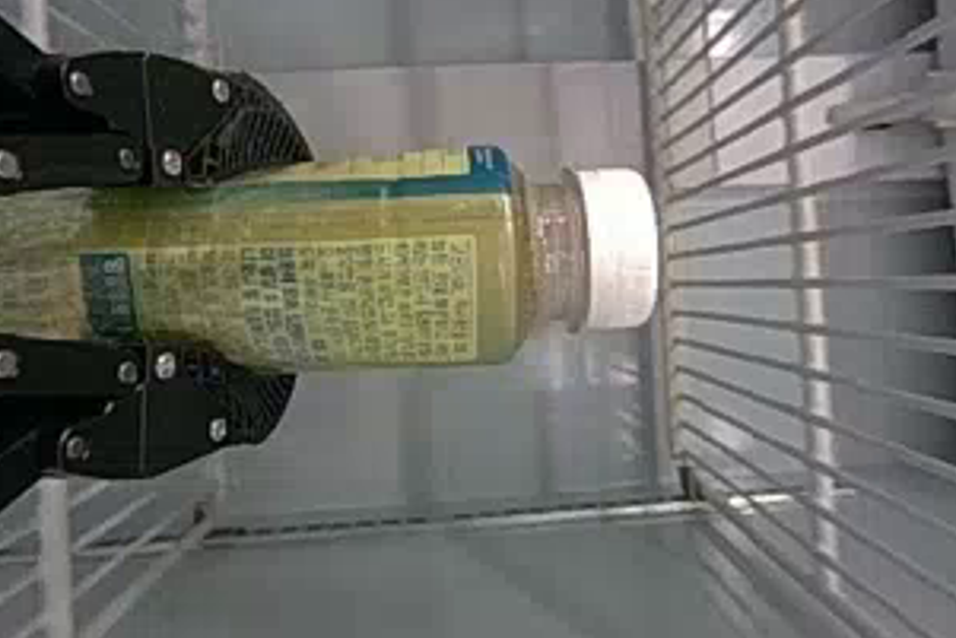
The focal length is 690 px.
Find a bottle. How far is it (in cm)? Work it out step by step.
Location: (363, 261)
Endpoints: (298, 166), (304, 365)
Size in pixels = sqrt((304 - 298)^2 + (365 - 166)^2) = 199 px
Real size ≈ 4.6 cm
Distance from the camera = focal length * real size / size in pixels = 690 * 4.6 / 199 = 15.9 cm
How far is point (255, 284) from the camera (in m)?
0.15
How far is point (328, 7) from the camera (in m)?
0.43
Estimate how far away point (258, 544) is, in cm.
37.3
